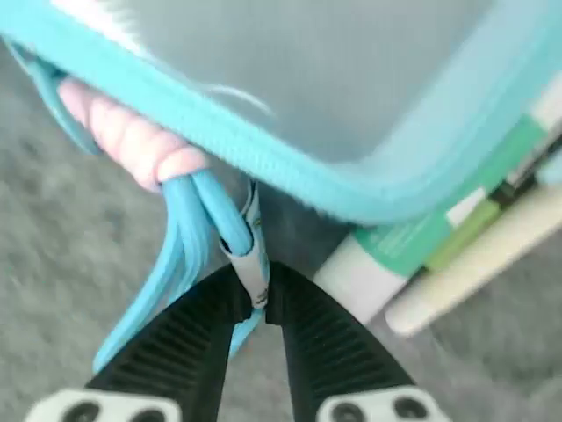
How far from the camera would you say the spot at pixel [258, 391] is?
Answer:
around 143 mm
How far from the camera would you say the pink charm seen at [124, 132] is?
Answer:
around 84 mm
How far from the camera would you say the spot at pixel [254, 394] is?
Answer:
around 143 mm
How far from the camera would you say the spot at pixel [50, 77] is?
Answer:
around 91 mm
